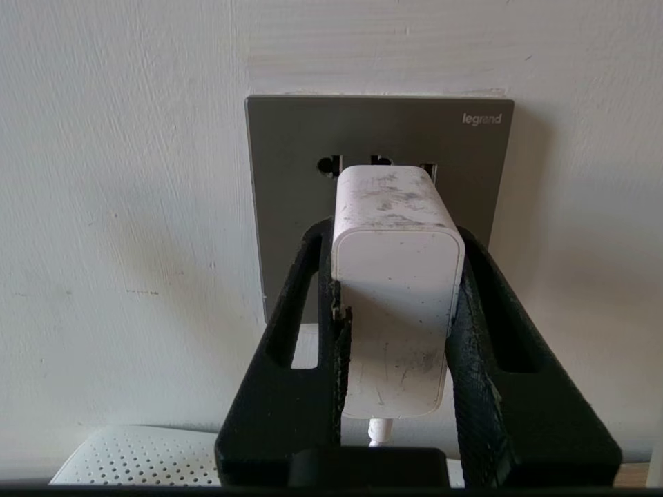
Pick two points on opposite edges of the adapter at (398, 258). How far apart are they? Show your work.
True size ≈ 7.2 cm
Edge pixels: (398, 166), (398, 418)
Size in pixels = 418 - 166 = 252 px
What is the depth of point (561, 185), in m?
0.17
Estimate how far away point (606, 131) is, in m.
0.16
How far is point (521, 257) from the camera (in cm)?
18.6
